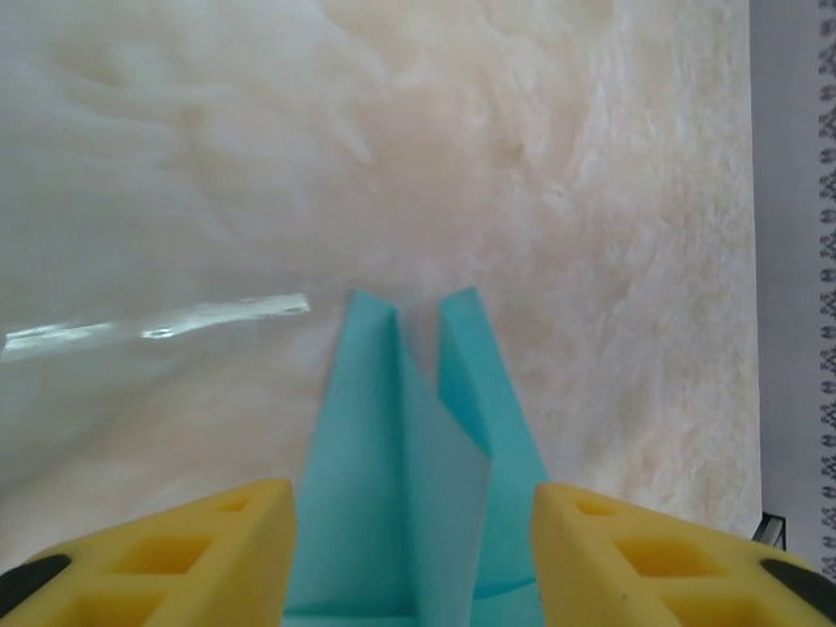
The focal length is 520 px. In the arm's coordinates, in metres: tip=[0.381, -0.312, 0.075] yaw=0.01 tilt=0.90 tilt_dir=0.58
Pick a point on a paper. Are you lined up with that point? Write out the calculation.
Paper: pixel (416, 499)
Going straight down, the gripper lands at: (250, 446)
Offset right in the image ≈ 0.053 m
Offset up in the image ≈ -0.026 m
Image right, in the arm's axes = (cos(yaw), sin(yaw)) = (cos(0.01), sin(0.01)) = (1.000, 0.010)
Image up, in the arm's axes = (-sin(yaw), cos(yaw)) = (-0.010, 1.000)
Move = offset right * image right + offset up * image up = 0.053 * (1.000, 0.010) + (-0.026) * (-0.010, 1.000) = (0.053, -0.025) m
Goal = tip + move = (0.381, -0.312) + (0.053, -0.025) = (0.434, -0.337) m
Distance to move = sqrt(0.053^2 + (-0.025)^2) = 0.059 m
Lined up (within 0.02 m)? 0.059 >= 0.02, so no
